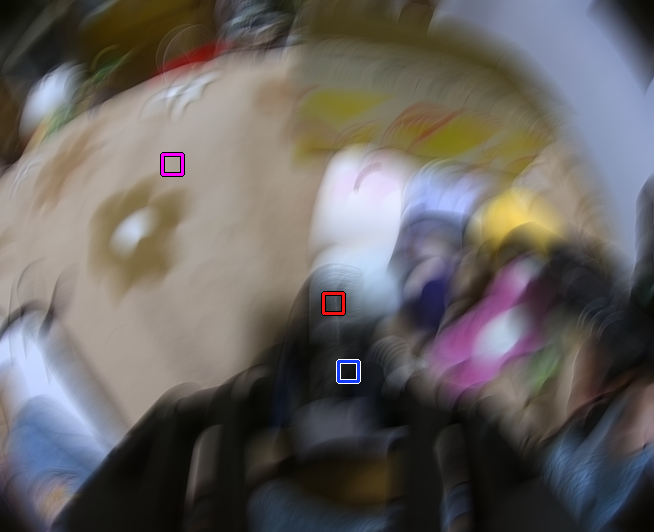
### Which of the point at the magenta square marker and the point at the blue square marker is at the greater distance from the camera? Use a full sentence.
From the camera's viewpoint, the farther of the point at the magenta square marker and the point at the blue square marker is the point at the magenta square marker.

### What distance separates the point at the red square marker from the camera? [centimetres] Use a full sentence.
The camera sees the point at the red square marker at a depth of 11.2 centimetres.

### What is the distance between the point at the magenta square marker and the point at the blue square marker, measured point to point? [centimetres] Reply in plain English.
Straight-line distance, the point at the magenta square marker to the point at the blue square marker: 24.0 centimetres.

